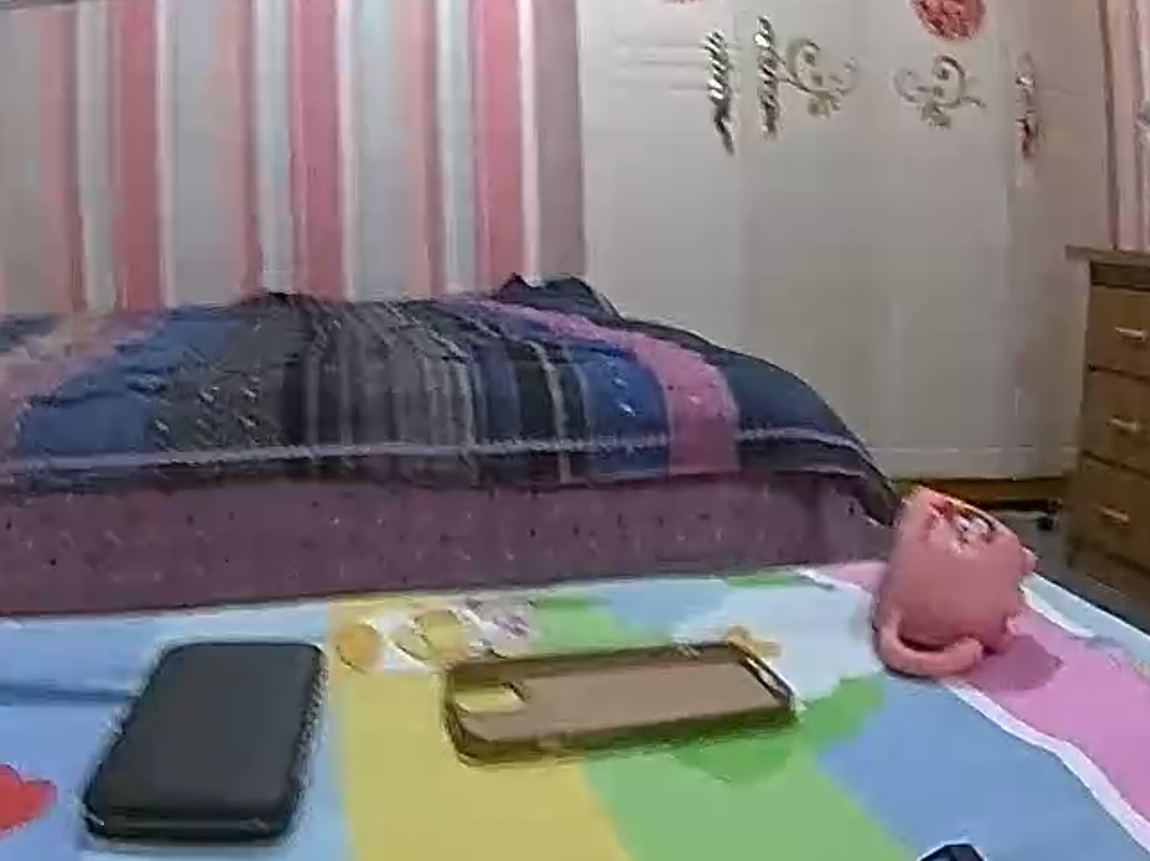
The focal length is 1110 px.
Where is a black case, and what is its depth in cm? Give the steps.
Position in the image: (207, 759)
Edges: (112, 741), (309, 741)
Size in the image = 309 − 112 = 197 px
Real size ≈ 8.0 cm
Depth = focal length × real size / size in the image = 1110 × 8.0 / 197 = 45.1 cm
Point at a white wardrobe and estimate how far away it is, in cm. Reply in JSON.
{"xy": [845, 79], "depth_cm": 252.1}
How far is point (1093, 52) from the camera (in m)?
2.542
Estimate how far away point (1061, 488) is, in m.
2.803
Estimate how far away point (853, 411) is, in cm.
273.4
